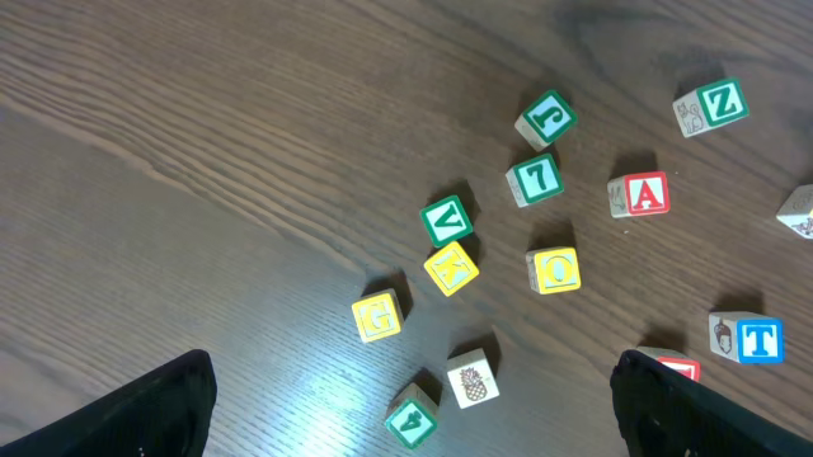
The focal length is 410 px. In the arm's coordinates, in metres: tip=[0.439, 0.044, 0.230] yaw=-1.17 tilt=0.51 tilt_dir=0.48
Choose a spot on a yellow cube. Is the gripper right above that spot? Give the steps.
Yellow cube: pixel (450, 267)
Spot straight below the gripper: (419, 285)
Gap right in the image ≈ 0.022 m
Gap up in the image ≈ 0.017 m
Image right, in the arm's axes = (cos(yaw), sin(yaw)) = (cos(-1.17), sin(-1.17)) = (0.390, -0.921)
Image up, in the arm's axes = (-sin(yaw), cos(yaw)) = (0.921, 0.390)
Move = gap right × image right + gap up × image up = 0.022 × (0.390, -0.921) + 0.017 × (0.921, 0.390) = (0.024, -0.014) m
Goal = tip + move = (0.439, 0.044) + (0.024, -0.014) = (0.463, 0.030) m
Length of the move = √(0.024² + (-0.014)²) = 0.028 m
Lined up (within 0.02 m)? 0.028 ≥ 0.02, so no
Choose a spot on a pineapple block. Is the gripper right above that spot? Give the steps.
Pineapple block: pixel (473, 380)
Spot straight below the gripper: (419, 285)
Gap right in the image ≈ 0.040 m
Gap up in the image ≈ -0.065 m
Image right, in the arm's axes = (cos(yaw), sin(yaw)) = (cos(-1.17), sin(-1.17)) = (0.390, -0.921)
Image up, in the arm's axes = (-sin(yaw), cos(yaw)) = (0.921, 0.390)
Move = gap right × image right + gap up × image up = 0.040 × (0.390, -0.921) + (-0.065) × (0.921, 0.390) = (-0.044, -0.062) m
Goal = tip + move = (0.439, 0.044) + (-0.044, -0.062) = (0.395, -0.018) m
Length of the move = √((-0.044)² + (-0.062)²) = 0.076 m
Lined up (within 0.02 m)? 0.076 ≥ 0.02, so no
